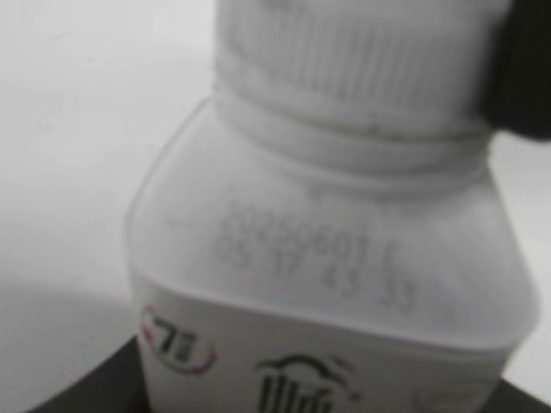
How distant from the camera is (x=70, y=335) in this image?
147 millimetres

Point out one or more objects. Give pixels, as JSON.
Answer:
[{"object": "ribbed cap", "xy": [362, 60]}]
